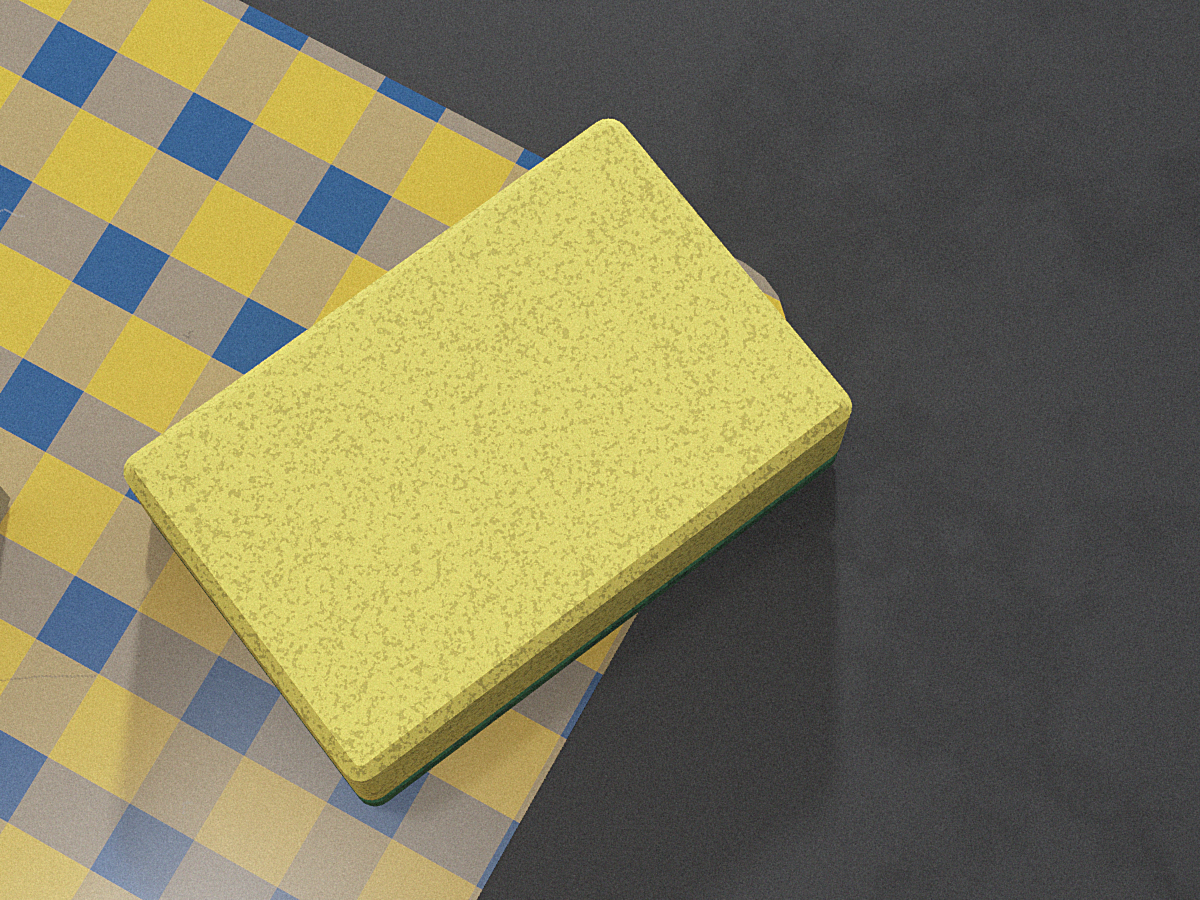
distance the surface at (764, 493) and the sponge seen at (491, 458)
No need to be exact. roughly 0.04 m
What's the z-distance of the sponge seen at (491, 458) from the camera? No need to be exact. About 0.41 m from the camera.
How distant is the surface at (169, 439) from the surface at (789, 398)? No need to be exact. My estimate is 0.10 m.
Estimate depth: the surface at (169, 439). No need to be exact. About 0.41 m from the camera.
Compute the depth of the surface at (751, 815) in camera coordinates. No need to be exact. Its depth is about 0.43 m.
Depth of the surface at (789, 398) from the viewer? No need to be exact. It's 0.41 m away.
Range to the surface at (764, 493)? No need to be exact. The depth is 0.42 m.
What is the depth value of the surface at (551, 362)? No need to be exact. It's 0.41 m away.
